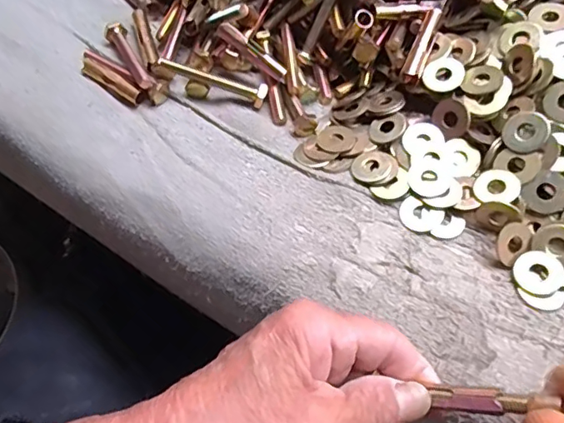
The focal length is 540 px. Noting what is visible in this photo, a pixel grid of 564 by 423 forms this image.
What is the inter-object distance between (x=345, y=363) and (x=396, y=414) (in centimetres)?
2.7

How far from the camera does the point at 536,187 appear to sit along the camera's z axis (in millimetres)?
277

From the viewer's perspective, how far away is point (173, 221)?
29.1 centimetres

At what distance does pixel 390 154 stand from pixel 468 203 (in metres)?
0.05

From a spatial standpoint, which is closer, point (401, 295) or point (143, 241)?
point (401, 295)

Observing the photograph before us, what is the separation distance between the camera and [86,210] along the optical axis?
31.8 centimetres

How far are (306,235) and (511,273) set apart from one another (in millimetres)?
101

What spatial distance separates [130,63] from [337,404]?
243 mm

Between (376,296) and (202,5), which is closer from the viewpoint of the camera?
(376,296)

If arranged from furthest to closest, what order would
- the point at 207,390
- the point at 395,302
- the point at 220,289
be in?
the point at 220,289, the point at 395,302, the point at 207,390

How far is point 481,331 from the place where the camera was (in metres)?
0.25

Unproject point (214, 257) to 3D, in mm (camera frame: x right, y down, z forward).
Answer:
(-36, 24, 284)

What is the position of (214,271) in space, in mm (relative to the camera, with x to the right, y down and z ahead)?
(-36, 32, 286)

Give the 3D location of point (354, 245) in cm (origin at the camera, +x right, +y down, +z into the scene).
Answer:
(3.6, 1.7, 27.6)

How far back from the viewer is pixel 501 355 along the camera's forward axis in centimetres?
24.8

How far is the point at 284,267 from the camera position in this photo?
271 millimetres

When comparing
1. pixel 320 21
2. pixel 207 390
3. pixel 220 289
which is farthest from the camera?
pixel 320 21

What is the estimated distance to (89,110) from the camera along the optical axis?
320 millimetres

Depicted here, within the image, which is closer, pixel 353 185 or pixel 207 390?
pixel 207 390

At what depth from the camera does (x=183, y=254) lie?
0.956 feet

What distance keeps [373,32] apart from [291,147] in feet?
0.28

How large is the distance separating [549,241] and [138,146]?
222mm

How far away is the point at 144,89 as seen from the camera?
317mm
